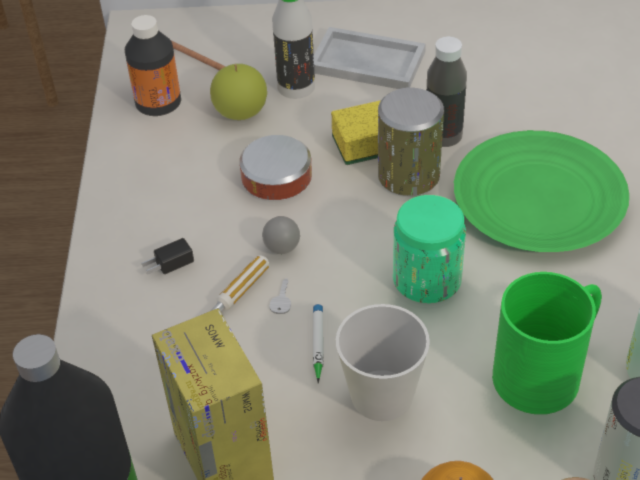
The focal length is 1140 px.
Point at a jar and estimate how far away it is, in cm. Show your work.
Pixel: (428, 249)
Edge pixels: (429, 195), (429, 302)
Size in the image = 302 - 195 = 107 px
True size: about 11.5 cm
Depth = focal length * true size / size in the image = 1140 * 11.5 / 107 = 122.5 cm
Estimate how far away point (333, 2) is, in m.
1.606
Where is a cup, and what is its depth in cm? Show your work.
Pixel: (382, 353)
Edge pixels: (372, 305), (403, 413)
Size in the image = sqrt((403 - 372)^2 + (413 - 305)^2) = 112 px
True size: about 11.1 cm
Depth = focal length * true size / size in the image = 1140 * 11.1 / 112 = 113.0 cm
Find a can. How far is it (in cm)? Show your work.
Pixel: (410, 141)
Edge pixels: (378, 142), (441, 142)
Size in the image = 441 - 378 = 63 px
True size: about 7.1 cm
Depth = focal length * true size / size in the image = 1140 * 7.1 / 63 = 128.5 cm
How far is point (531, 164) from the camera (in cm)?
136.1
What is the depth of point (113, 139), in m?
1.425
